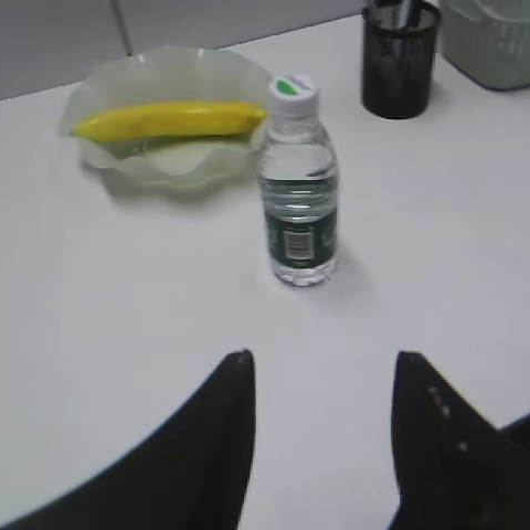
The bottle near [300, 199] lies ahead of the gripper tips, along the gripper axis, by 26 cm.
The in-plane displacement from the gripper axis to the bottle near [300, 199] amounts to 1 cm to the left and 3 cm down.
